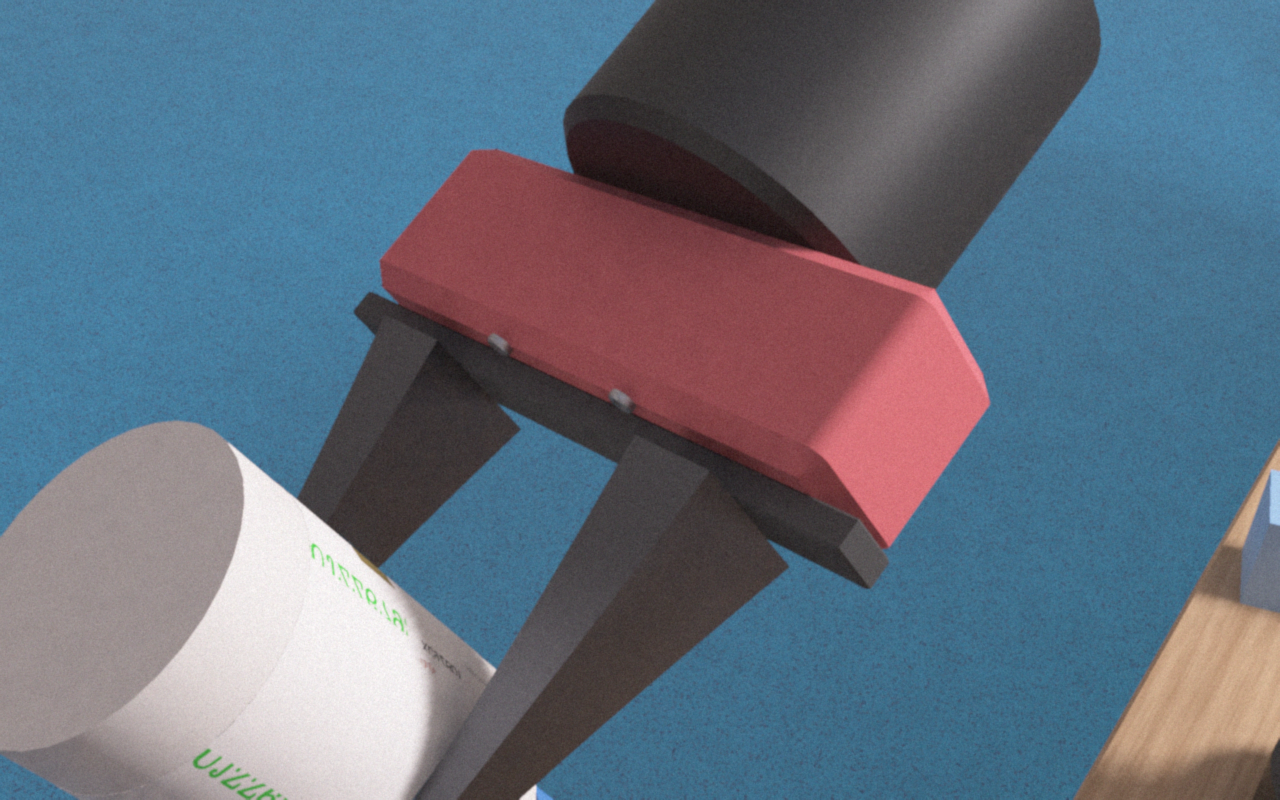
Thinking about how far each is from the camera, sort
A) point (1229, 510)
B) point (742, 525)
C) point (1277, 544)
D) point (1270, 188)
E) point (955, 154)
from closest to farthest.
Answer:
point (742, 525) < point (955, 154) < point (1277, 544) < point (1229, 510) < point (1270, 188)

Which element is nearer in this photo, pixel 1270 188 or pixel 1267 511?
pixel 1267 511

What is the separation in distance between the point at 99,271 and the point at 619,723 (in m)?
1.225

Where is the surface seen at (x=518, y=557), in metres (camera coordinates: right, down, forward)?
(-0.155, 0.201, 2.077)

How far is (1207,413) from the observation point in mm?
2404

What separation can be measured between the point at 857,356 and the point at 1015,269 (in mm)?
2539

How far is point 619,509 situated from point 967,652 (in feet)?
5.898

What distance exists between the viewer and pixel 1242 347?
2551 millimetres

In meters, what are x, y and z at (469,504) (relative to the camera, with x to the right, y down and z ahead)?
(-0.226, 0.139, 2.156)

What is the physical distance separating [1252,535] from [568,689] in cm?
52.2

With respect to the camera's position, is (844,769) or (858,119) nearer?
(858,119)

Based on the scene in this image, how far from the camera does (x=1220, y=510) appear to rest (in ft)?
7.298

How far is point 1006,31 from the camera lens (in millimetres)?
277

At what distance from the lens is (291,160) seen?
2.877 m

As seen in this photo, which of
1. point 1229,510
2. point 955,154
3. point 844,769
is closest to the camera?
point 955,154

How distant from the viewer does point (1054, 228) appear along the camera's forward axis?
2820 mm

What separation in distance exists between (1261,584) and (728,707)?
125.5 centimetres

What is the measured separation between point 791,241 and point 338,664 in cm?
10.1

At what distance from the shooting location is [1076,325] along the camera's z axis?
257.7 centimetres

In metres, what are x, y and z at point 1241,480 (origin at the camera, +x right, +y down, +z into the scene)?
(0.843, 0.113, 2.280)

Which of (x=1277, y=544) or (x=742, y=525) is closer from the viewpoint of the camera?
(x=742, y=525)

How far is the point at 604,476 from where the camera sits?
221.7cm

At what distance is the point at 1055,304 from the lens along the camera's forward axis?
8.608 feet
